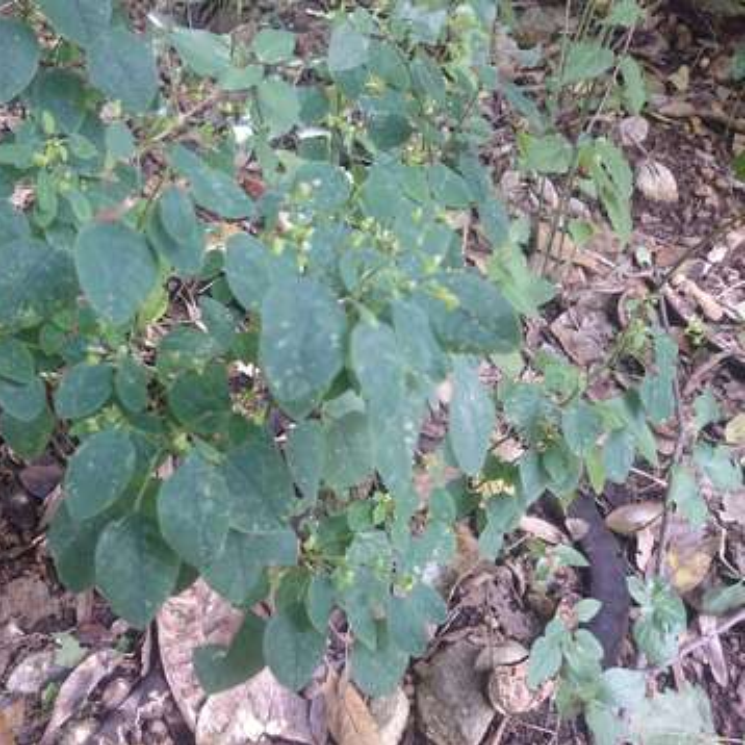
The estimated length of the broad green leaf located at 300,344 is 5.9 centimetres.
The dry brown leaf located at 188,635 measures 4.4 centimetres across.
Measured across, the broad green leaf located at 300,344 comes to 3.6 centimetres.
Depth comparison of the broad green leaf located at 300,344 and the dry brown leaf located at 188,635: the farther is the dry brown leaf.
